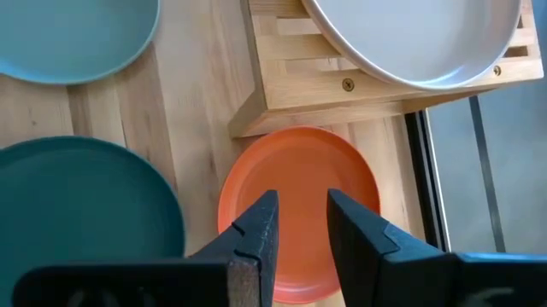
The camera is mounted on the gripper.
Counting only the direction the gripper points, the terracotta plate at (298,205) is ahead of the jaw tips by 0.194 metres.
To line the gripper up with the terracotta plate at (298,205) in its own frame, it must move 0.119 metres down.
